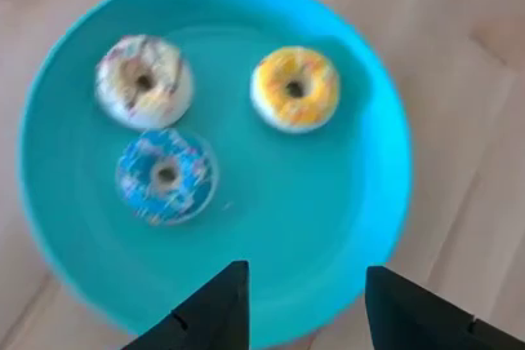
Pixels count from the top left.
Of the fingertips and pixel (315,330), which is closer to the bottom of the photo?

Pixel (315,330)

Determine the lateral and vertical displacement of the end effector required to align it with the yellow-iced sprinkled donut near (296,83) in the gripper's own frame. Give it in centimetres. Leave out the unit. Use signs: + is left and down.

-0.1, -4.2

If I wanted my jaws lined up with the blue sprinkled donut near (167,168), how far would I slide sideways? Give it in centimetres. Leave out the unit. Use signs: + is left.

6.6

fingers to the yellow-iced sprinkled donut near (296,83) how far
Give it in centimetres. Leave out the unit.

15.4

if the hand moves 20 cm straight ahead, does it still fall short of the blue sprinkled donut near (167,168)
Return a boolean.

False

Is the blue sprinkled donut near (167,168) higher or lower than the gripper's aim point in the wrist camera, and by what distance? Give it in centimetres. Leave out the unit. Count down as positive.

-0.2

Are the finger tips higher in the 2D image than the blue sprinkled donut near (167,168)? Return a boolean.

False

